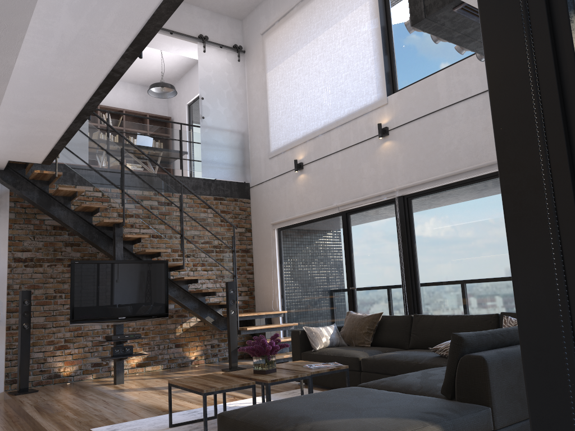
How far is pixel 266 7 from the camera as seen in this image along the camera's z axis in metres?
8.47

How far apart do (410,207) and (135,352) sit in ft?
14.2

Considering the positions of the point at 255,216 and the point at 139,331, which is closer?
the point at 139,331

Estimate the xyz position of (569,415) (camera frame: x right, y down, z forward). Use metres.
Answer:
(0.49, 0.33, 0.87)

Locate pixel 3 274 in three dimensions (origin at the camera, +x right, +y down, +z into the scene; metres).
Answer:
(-3.58, 0.65, 6.29)

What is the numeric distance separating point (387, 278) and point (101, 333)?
395 centimetres

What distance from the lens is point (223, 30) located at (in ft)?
29.0

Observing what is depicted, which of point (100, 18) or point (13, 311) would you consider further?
point (13, 311)

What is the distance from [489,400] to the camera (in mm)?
2475

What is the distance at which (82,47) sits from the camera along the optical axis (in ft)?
10.9

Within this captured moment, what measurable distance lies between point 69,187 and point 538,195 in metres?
6.95

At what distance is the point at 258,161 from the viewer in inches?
333

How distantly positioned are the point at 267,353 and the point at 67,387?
3550 mm

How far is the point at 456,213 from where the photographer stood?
17.5ft

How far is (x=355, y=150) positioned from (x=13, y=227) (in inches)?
179

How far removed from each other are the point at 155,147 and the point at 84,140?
1751mm

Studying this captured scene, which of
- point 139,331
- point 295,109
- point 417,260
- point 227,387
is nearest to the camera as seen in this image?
point 227,387

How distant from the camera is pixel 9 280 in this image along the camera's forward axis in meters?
6.31

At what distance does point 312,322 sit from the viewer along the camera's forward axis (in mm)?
7218

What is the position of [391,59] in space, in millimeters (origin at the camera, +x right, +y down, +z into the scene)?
(1281, -2028, 6154)

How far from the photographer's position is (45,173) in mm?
5912

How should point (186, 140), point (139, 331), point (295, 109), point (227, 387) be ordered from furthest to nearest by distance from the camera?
point (186, 140)
point (295, 109)
point (139, 331)
point (227, 387)

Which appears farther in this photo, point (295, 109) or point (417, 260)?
point (295, 109)
